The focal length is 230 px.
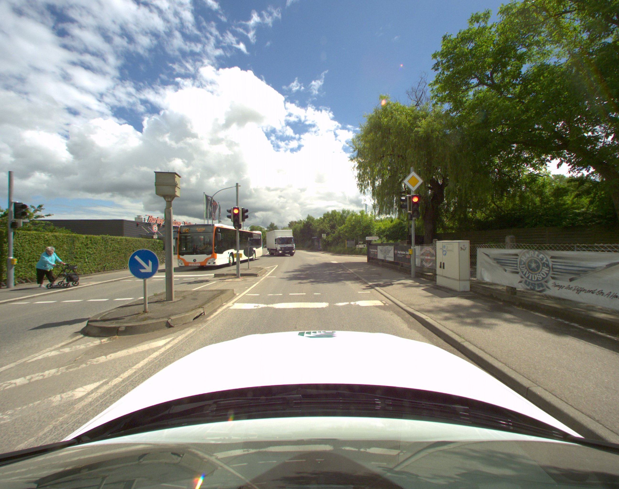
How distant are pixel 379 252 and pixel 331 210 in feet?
125

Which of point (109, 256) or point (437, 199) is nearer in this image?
point (109, 256)

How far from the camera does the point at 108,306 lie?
5.96 metres

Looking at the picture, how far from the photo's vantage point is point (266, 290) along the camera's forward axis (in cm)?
765

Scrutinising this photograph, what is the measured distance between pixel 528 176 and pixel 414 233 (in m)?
8.83

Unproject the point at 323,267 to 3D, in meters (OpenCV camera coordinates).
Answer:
(0.60, 1.49, 14.21)

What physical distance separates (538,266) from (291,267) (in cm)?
1227

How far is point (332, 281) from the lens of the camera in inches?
358

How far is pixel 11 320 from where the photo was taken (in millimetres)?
4951

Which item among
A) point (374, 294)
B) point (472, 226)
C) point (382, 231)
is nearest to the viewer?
point (374, 294)

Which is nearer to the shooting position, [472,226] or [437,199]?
[437,199]

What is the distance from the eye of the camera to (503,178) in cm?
1706

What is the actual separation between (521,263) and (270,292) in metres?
6.27

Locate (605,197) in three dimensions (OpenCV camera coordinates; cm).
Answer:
(1356, -208, 1075)

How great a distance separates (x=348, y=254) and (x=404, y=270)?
73.6 feet

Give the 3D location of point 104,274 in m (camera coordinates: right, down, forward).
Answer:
(-11.32, 1.67, 12.52)

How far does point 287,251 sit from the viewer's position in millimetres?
30396

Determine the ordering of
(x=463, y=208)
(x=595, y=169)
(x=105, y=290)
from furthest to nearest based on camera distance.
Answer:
(x=463, y=208) → (x=595, y=169) → (x=105, y=290)

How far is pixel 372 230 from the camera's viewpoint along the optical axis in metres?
36.3

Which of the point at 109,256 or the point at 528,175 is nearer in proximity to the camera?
the point at 109,256

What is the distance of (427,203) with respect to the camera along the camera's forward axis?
18464 millimetres

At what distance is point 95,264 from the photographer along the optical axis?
12245mm

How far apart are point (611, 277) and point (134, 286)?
12651 mm
